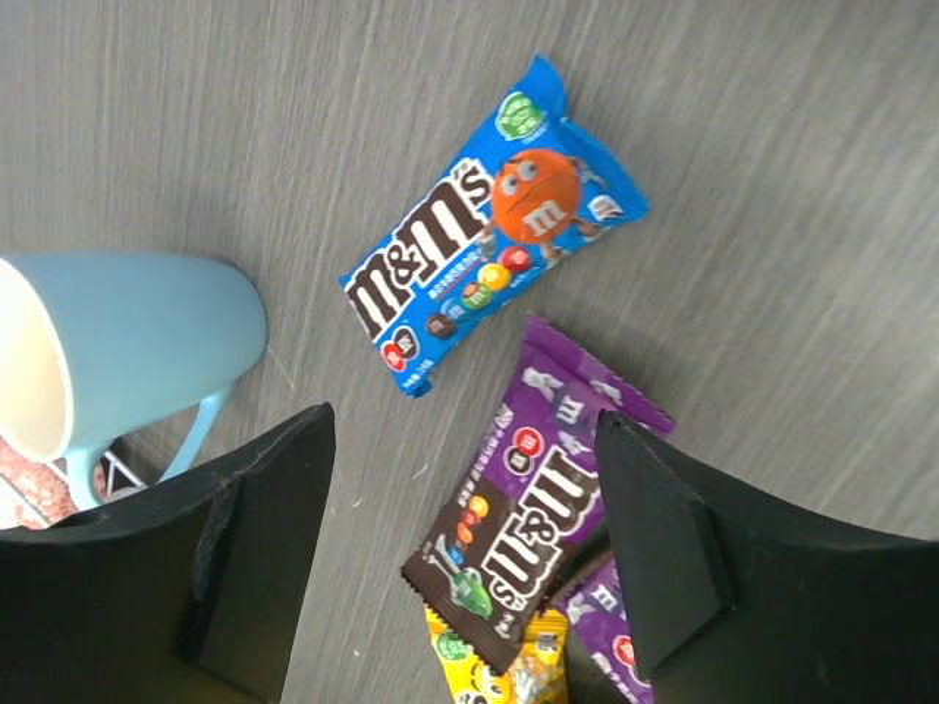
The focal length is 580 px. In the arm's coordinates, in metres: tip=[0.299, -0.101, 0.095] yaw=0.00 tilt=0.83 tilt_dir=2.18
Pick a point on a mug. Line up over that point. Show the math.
Mug: pixel (119, 341)
Spot straight below the gripper: (563, 366)
Gap right in the image ≈ -0.152 m
Gap up in the image ≈ 0.004 m
Image right, in the arm's axes = (cos(yaw), sin(yaw)) = (cos(0.00), sin(0.00)) = (1.000, 0.000)
Image up, in the arm's axes = (-sin(yaw), cos(yaw)) = (0.000, 1.000)
Move = gap right × image right + gap up × image up = -0.152 × (1.000, 0.000) + 0.004 × (0.000, 1.000) = (-0.152, 0.004) m
Target = tip + move = (0.299, -0.101) + (-0.152, 0.004) = (0.147, -0.097) m
Distance to move = √((-0.152)² + 0.004²) = 0.152 m
Lined up already (within 0.02 m)? 0.152 ≥ 0.02, so no
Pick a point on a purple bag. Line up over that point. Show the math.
Purple bag: pixel (525, 506)
Spot straight below the gripper: (563, 366)
Gap right in the image ≈ -0.010 m
Gap up in the image ≈ -0.055 m
Image right, in the arm's axes = (cos(yaw), sin(yaw)) = (cos(0.00), sin(0.00)) = (1.000, 0.000)
Image up, in the arm's axes = (-sin(yaw), cos(yaw)) = (0.000, 1.000)
Move = gap right × image right + gap up × image up = -0.010 × (1.000, 0.000) + (-0.055) × (0.000, 1.000) = (-0.010, -0.055) m
Target = tip + move = (0.299, -0.101) + (-0.010, -0.055) = (0.289, -0.156) m
Distance to move = √((-0.010)² + (-0.055)²) = 0.056 m
Lined up already (within 0.02 m)? 0.056 ≥ 0.02, so no
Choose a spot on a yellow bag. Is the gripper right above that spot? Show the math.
Yellow bag: pixel (536, 678)
Spot straight below the gripper: (563, 366)
Gap right in the image ≈ -0.004 m
Gap up in the image ≈ -0.131 m
Image right, in the arm's axes = (cos(yaw), sin(yaw)) = (cos(0.00), sin(0.00)) = (1.000, 0.000)
Image up, in the arm's axes = (-sin(yaw), cos(yaw)) = (0.000, 1.000)
Move = gap right × image right + gap up × image up = -0.004 × (1.000, 0.000) + (-0.131) × (0.000, 1.000) = (-0.004, -0.131) m
Target = tip + move = (0.299, -0.101) + (-0.004, -0.131) = (0.295, -0.232) m
Distance to move = √((-0.004)² + (-0.131)²) = 0.131 m
Lined up (within 0.02 m)? 0.131 ≥ 0.02, so no
